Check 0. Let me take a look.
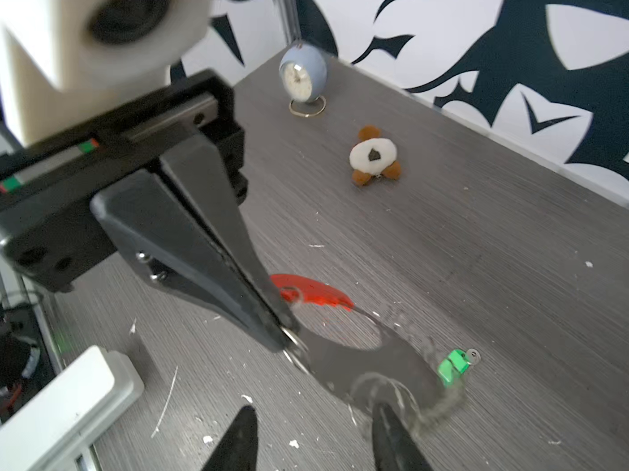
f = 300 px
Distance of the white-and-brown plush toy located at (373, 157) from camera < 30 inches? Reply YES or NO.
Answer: YES.
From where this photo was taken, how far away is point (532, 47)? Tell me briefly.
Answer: Its depth is about 16.7 inches.
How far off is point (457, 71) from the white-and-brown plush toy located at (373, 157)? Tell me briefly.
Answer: 8.5 inches
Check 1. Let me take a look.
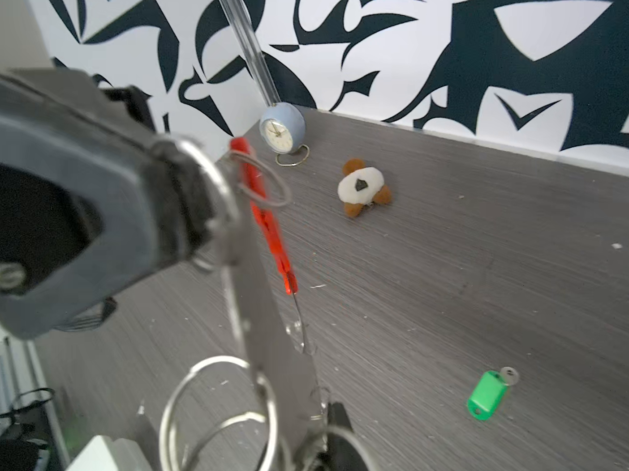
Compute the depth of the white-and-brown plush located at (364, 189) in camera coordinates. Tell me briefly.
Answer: It's 18.8 inches away.
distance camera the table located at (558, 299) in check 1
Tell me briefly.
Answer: Roughly 12.9 inches.
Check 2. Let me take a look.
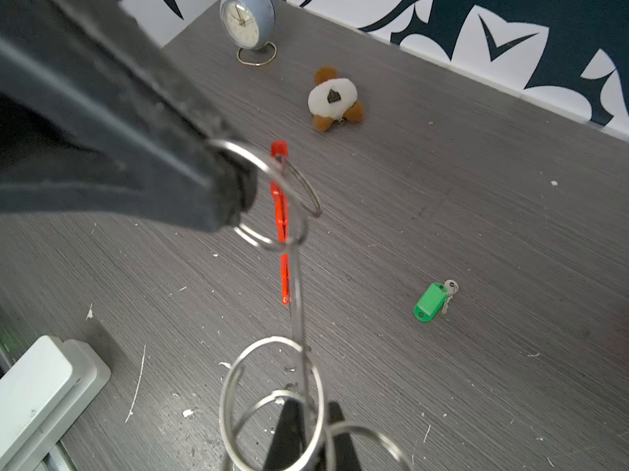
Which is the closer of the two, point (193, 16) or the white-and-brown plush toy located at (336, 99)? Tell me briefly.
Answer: The white-and-brown plush toy located at (336, 99) is nearer the lens.
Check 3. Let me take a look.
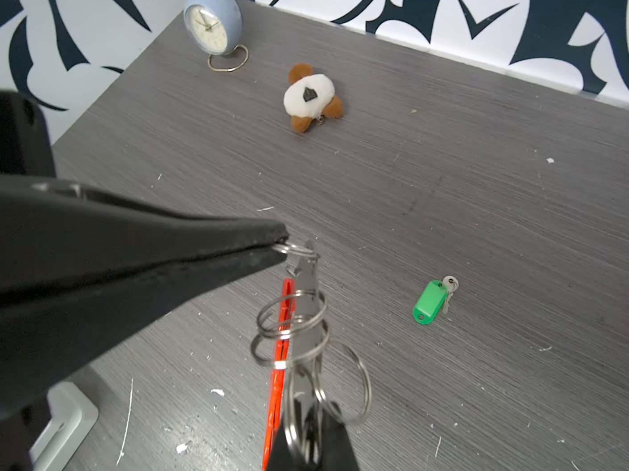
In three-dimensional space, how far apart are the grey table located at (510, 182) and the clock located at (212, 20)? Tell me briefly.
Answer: About 19.0 inches.
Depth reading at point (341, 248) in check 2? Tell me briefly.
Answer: 15.3 inches or so.
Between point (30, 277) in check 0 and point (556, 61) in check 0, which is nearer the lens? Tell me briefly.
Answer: Going with point (30, 277) in check 0.
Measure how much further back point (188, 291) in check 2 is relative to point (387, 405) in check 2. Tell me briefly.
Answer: 3.4 inches.
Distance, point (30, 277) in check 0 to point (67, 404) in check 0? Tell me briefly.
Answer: roughly 13.9 inches
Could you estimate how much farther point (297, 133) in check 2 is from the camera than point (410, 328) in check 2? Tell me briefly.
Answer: by 5.6 inches
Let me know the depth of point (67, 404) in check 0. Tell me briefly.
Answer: About 13.6 inches from the camera.
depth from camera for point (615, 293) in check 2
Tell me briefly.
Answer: 12.8 inches, roughly.
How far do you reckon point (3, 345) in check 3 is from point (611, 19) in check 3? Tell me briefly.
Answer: Close to 22.3 inches.
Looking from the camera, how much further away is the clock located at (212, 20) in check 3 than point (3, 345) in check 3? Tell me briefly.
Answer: Roughly 16.4 inches.
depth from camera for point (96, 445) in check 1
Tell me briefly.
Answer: It's about 13.5 inches away.
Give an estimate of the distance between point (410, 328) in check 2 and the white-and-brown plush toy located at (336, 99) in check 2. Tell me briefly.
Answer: 12.7 inches
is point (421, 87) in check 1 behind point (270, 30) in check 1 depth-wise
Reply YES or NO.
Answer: NO.
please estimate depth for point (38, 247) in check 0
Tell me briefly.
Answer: Approximately 3.9 inches.
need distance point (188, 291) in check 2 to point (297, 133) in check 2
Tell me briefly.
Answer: It's about 10.7 inches.
